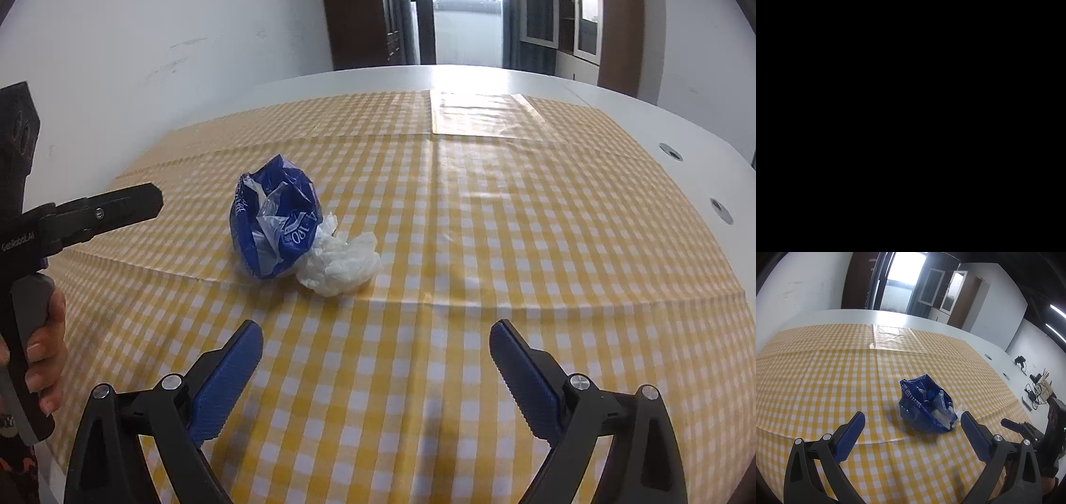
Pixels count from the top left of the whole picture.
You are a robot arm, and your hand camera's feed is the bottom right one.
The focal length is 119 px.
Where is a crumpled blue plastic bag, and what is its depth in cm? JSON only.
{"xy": [926, 405], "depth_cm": 19.9}
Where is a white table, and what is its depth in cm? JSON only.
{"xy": [947, 330], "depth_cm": 85.0}
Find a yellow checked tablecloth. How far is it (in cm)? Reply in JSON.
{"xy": [833, 372], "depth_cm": 25.3}
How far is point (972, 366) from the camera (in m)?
0.507
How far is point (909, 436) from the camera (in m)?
0.201
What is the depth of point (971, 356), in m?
0.599
